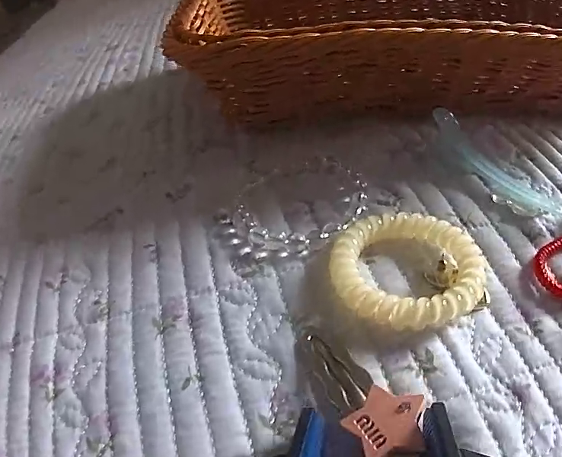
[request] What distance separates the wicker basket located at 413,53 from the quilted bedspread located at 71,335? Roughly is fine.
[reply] Close to 18 cm.
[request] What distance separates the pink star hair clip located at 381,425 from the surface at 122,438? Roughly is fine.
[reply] Close to 8 cm.
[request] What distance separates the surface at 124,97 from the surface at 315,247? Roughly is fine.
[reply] Close to 21 cm.
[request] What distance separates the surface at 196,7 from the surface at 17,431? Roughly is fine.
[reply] Close to 22 cm.
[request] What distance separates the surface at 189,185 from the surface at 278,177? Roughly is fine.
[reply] Close to 4 cm.
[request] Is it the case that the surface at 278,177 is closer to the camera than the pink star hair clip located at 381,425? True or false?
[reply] false
